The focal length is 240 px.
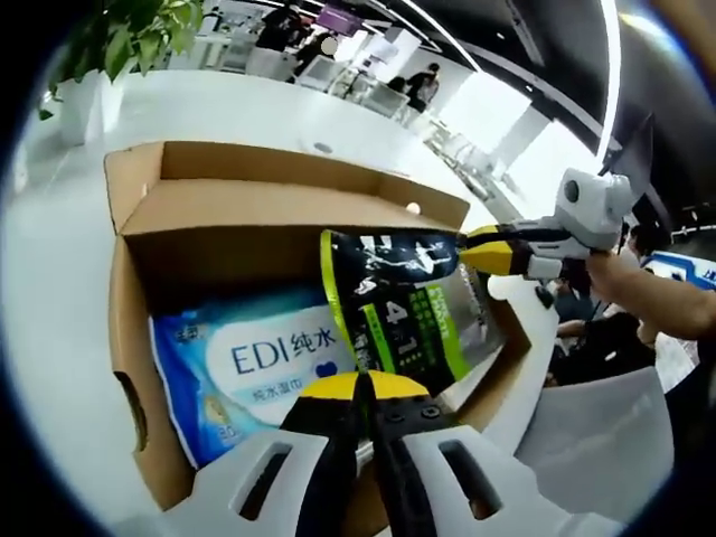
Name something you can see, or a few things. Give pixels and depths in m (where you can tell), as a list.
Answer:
- open cardboard shoe box (258, 207)
- potted plant (124, 34)
- black-and-green soft pouch (408, 302): 0.153 m
- blue wipes pack (252, 358): 0.126 m
- white chair (593, 436)

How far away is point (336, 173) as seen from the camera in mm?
290

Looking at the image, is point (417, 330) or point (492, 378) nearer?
point (417, 330)

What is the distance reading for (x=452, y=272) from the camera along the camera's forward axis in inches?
7.34

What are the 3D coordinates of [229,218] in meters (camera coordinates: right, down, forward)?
(-0.072, -0.026, 0.109)

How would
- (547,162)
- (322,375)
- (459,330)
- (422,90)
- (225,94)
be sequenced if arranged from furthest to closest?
(547,162), (422,90), (225,94), (459,330), (322,375)

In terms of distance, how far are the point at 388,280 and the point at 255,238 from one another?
8.6cm

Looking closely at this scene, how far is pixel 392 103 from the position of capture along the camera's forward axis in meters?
2.469

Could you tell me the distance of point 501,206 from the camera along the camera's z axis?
2036 mm

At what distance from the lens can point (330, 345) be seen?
160 millimetres

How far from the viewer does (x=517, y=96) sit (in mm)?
3253

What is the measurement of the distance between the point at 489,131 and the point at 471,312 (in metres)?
5.420

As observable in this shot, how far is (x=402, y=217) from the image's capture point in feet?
0.729

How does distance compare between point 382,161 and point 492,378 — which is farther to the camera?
point 382,161

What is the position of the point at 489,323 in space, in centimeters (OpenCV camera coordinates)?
(11.2, 5.1, 19.0)

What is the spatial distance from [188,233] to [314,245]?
8.0 centimetres

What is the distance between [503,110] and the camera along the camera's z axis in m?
3.574

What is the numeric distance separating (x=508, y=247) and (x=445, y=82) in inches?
250.31
